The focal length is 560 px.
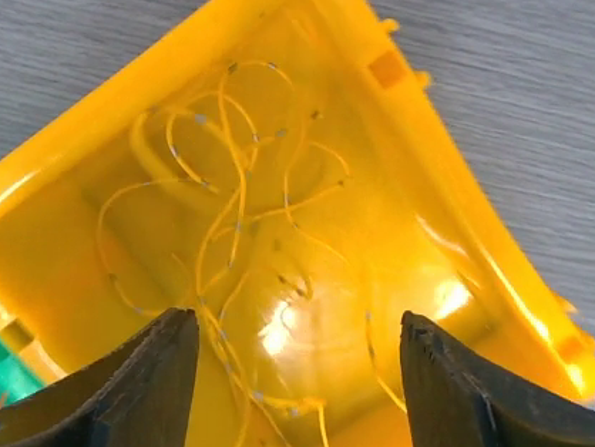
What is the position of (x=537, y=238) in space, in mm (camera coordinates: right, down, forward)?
(95, 6, 218)

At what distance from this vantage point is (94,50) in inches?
7.90

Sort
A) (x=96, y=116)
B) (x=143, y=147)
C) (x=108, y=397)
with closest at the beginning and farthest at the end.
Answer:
(x=108, y=397), (x=96, y=116), (x=143, y=147)

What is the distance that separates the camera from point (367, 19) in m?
0.126

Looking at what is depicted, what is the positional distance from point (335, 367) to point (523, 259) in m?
0.109

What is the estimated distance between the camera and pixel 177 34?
0.412 feet

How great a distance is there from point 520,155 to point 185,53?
5.42 inches

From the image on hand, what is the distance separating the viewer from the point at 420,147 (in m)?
0.132

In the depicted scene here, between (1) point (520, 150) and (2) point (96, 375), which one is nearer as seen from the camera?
(2) point (96, 375)

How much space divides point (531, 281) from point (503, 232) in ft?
0.051

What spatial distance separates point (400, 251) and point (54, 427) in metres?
0.163

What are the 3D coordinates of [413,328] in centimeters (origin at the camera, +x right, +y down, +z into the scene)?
(2.7, 2.4, 12.7)

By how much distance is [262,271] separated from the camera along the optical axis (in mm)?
218

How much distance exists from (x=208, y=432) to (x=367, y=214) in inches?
3.81

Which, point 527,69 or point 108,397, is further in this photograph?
point 527,69

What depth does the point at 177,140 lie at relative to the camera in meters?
0.204

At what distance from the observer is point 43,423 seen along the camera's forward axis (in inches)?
2.92

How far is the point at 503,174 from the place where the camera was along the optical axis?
0.212 metres

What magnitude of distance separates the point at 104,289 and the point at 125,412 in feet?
0.337

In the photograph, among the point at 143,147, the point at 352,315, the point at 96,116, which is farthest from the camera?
the point at 352,315

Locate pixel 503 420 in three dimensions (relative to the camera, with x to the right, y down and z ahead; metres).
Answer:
(0.028, 0.027, 0.074)

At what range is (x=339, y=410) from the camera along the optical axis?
23.1cm

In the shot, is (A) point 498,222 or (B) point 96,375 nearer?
(B) point 96,375
